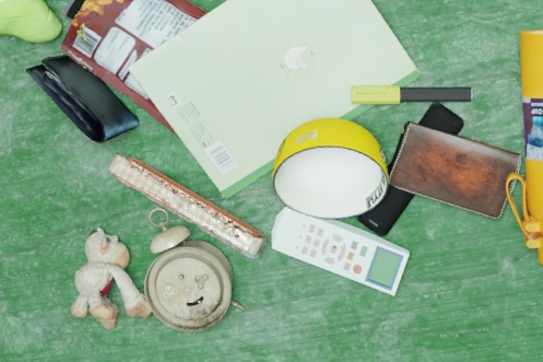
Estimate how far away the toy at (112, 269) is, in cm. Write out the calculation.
Edges: (109, 233), (109, 329)
Real size parallel to the image plane ≈ 10.4 cm
Size in the image = 329 - 233 = 96 px
Focal length ≈ 1000 px
Distance from the camera = focal length * real size / size in the image = 1000 * 10.4 / 96 = 108.3 cm
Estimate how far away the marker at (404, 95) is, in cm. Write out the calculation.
Edges: (351, 95), (471, 95)
Real size parallel to the image plane ≈ 12.4 cm
Size in the image = 471 - 351 = 120 px
Distance from the camera = focal length * real size / size in the image = 1000 * 12.4 / 120 = 103.3 cm
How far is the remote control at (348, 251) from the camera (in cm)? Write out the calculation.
Edges: (274, 222), (404, 272)
Real size parallel to the image plane ≈ 14.7 cm
Size in the image = sqrt((404 - 274)^2 + (272 - 222)^2) = 139 px
Distance from the camera = focal length * real size / size in the image = 1000 * 14.7 / 139 = 105.8 cm
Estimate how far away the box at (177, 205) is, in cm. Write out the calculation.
Edges: (111, 161), (262, 249)
Real size parallel to the image plane ≈ 18.5 cm
Size in the image = sqrt((262 - 111)^2 + (249 - 161)^2) = 175 px
Distance from the camera = focal length * real size / size in the image = 1000 * 18.5 / 175 = 105.7 cm
